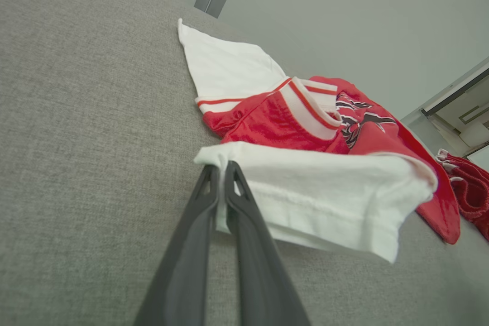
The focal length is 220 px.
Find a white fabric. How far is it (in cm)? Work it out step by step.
Position in the image: (336, 199)
Edges: (300, 244), (318, 152)
Size in pixels = sqrt((318 - 300)^2 + (244 - 152)^2) = 94 px
Real size: about 5.1 cm
Depth = focal length * real size / size in pixels = 220 * 5.1 / 94 = 11.9 cm
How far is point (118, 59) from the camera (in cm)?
16.4
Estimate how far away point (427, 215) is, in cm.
25.4
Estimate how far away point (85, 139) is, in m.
0.120
